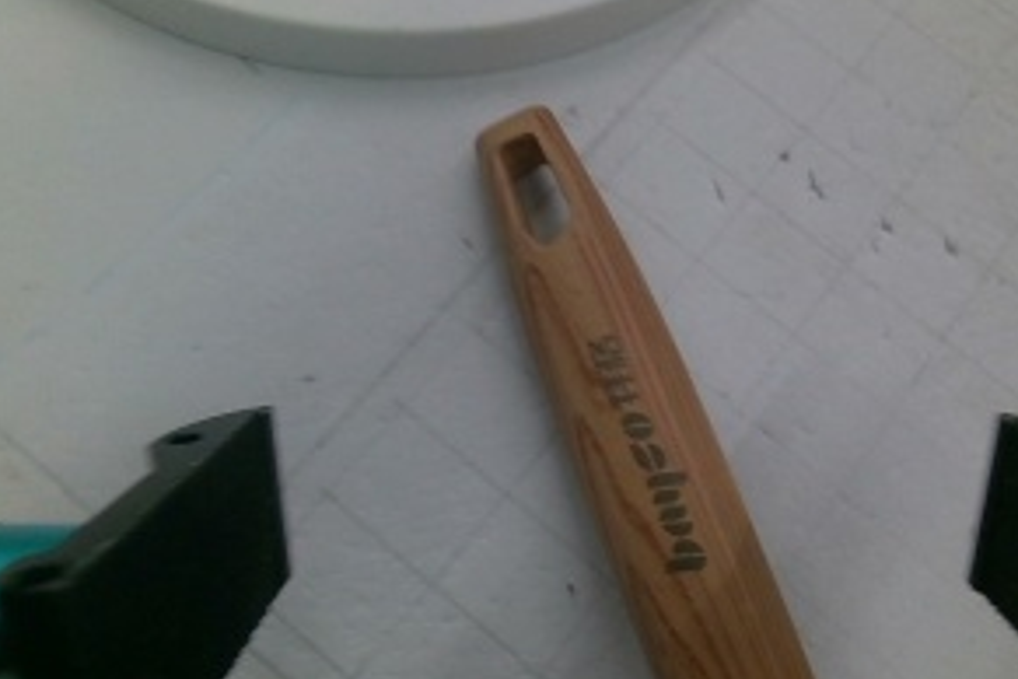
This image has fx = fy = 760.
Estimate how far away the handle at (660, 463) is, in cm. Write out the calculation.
Physical span ≈ 2.2 cm
Opposite edges: (585, 494), (718, 441)
Span in pixels = √((718 − 585)² + (494 − 441)²) = 143 px
Distance from the camera = focal length × physical span ÷ span in pixels = 760 × 2.2 ÷ 143 = 11.7 cm
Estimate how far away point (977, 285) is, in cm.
15.2
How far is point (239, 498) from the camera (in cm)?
8.6
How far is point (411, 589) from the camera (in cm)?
12.6
